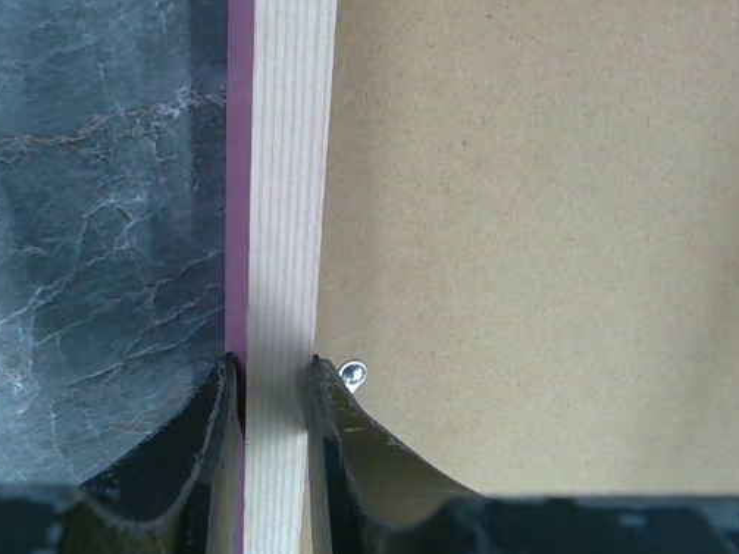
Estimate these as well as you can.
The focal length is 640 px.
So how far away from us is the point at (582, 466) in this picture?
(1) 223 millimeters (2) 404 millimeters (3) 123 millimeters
1
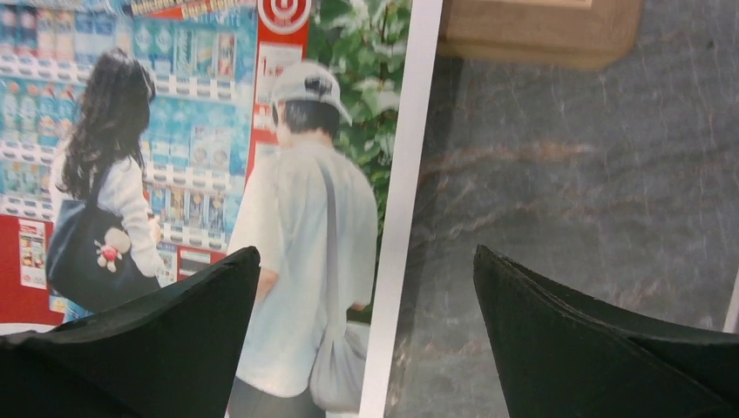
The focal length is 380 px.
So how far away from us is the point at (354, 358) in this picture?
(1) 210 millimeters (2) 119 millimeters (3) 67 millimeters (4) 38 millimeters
1
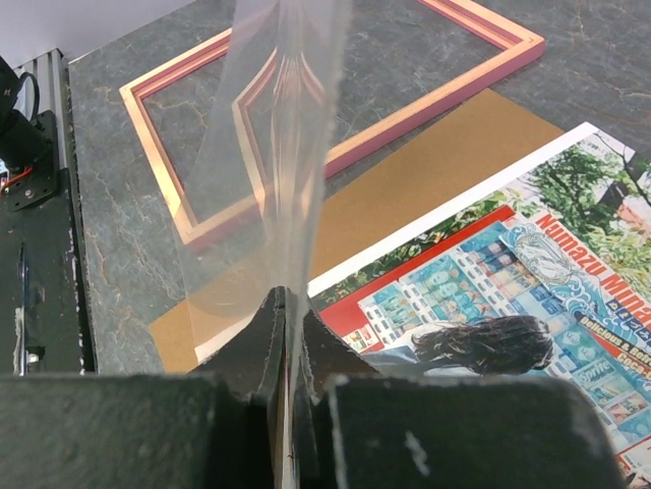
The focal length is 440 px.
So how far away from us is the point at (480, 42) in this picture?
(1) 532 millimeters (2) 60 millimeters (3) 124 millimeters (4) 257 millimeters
1
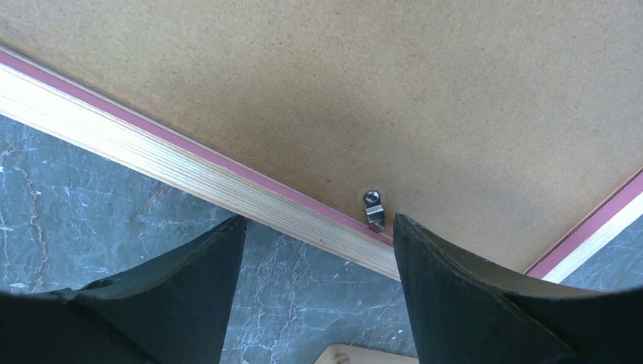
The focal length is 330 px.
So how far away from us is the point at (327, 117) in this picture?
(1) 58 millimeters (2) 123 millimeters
2
